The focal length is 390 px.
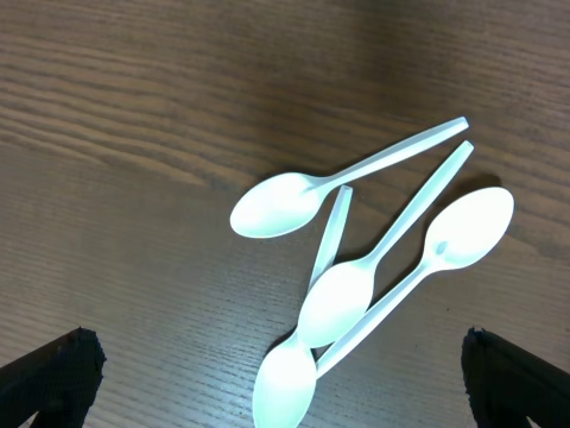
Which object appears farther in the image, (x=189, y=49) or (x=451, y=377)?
(x=189, y=49)

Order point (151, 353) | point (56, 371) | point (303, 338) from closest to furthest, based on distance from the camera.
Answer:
point (56, 371) → point (303, 338) → point (151, 353)

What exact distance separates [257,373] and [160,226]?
118 mm

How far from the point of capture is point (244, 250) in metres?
0.259

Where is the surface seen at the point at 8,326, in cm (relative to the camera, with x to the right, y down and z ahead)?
(-19.5, 7.9, 26.5)

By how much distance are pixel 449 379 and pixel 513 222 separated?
10.9 cm

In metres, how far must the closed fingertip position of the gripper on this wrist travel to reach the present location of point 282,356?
0.160

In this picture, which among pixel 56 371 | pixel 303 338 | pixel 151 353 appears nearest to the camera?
pixel 56 371

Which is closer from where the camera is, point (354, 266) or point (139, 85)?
point (354, 266)

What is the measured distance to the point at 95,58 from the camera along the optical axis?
272mm

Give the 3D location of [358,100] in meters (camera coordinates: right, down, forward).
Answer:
(0.049, -0.076, 0.261)

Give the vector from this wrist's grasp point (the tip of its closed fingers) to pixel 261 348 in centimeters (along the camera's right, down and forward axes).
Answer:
(-1.2, 5.6, 16.0)

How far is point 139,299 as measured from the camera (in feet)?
0.857

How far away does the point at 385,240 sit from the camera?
0.250 m

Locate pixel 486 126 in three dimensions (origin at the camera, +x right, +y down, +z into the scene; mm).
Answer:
(132, -57, 256)

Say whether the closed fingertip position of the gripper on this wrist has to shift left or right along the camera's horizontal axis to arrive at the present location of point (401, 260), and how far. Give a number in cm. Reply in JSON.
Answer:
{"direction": "right", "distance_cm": 7.9}

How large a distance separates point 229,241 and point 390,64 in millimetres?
161

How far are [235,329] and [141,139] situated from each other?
0.479 ft

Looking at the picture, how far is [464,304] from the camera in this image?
0.820 ft

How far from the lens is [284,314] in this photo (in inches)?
10.07

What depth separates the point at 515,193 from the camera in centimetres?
25.2

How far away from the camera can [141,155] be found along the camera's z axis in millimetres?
266

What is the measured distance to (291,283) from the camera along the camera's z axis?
0.842 feet

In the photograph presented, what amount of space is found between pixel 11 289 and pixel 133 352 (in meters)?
0.100

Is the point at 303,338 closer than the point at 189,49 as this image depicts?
Yes

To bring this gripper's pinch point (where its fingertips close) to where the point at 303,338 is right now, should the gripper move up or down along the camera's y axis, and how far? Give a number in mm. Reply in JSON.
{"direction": "down", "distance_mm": 43}

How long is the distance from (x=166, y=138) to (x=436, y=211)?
18.8 cm
